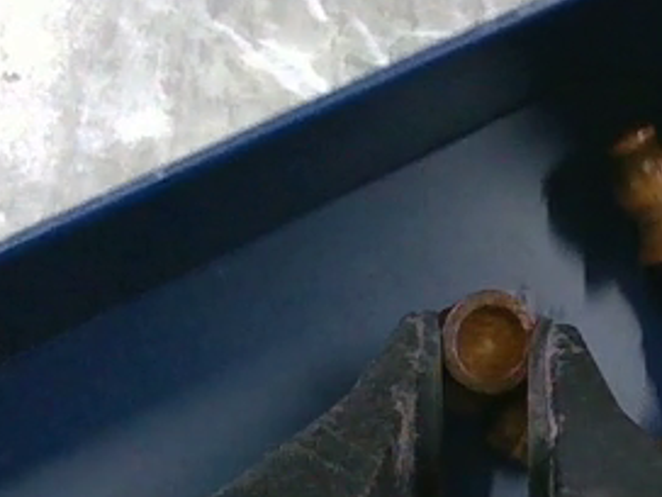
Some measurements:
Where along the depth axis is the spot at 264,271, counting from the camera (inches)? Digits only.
7
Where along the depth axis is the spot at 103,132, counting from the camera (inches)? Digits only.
7
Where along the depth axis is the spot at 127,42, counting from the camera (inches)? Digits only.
7
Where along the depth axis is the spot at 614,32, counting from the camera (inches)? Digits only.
6
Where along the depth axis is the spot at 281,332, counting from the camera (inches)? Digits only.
7
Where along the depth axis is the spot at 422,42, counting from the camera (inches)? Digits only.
7
